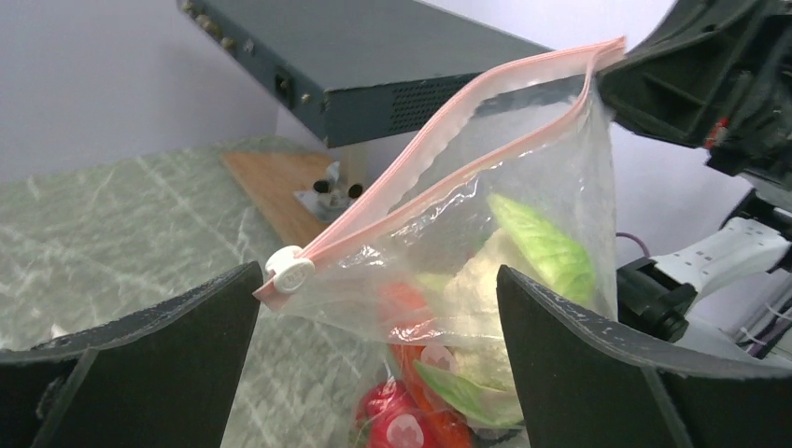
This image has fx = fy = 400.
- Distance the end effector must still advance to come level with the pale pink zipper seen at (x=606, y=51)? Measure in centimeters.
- approx. 15cm
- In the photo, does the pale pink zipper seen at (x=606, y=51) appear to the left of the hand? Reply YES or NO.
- NO
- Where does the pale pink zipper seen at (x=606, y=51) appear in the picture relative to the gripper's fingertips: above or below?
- above
